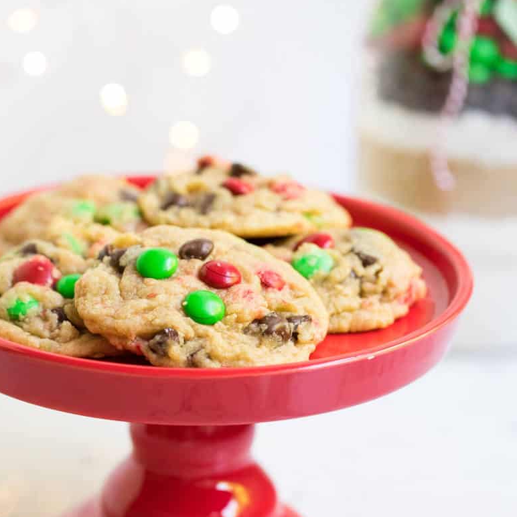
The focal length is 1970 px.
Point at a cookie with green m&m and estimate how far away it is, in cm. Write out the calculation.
Position in the image: (200, 301)
Edge pixels: (76, 282), (325, 319)
Size in pixels = √((325 - 76)² + (319 - 282)²) = 252 px
Real size ≈ 8.5 cm
Distance = focal length × real size / size in pixels = 1970 × 8.5 / 252 = 66.4 cm
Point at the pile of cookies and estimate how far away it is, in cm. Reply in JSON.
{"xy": [188, 270], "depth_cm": 67.2}
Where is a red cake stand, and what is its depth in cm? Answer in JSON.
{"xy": [193, 430], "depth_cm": 72.3}
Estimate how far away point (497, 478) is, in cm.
81.1
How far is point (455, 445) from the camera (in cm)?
83.8
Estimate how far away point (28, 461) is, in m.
0.811
